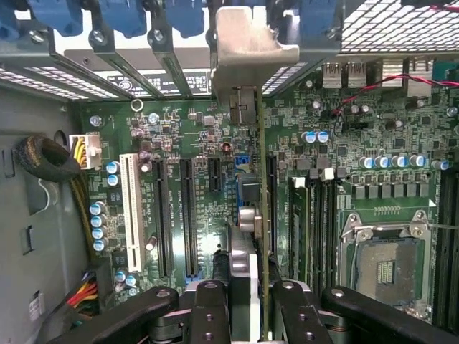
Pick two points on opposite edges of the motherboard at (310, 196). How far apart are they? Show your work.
Real size ≈ 27.3 cm
Opposite edges: (89, 183), (437, 204)
Size in the image = √((437 − 89)² + (204 − 183)²) = 349 px
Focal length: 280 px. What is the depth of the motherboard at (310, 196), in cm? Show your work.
Distance from the camera = focal length × real size / size in the image = 280 × 27.3 / 349 = 21.9 cm
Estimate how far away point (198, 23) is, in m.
0.090
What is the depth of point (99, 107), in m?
0.203
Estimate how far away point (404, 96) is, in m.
0.187
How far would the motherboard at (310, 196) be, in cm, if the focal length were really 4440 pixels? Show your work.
Distance from the camera = focal length × real size / size in the image = 4440 × 27.3 / 349 = 347.3 cm
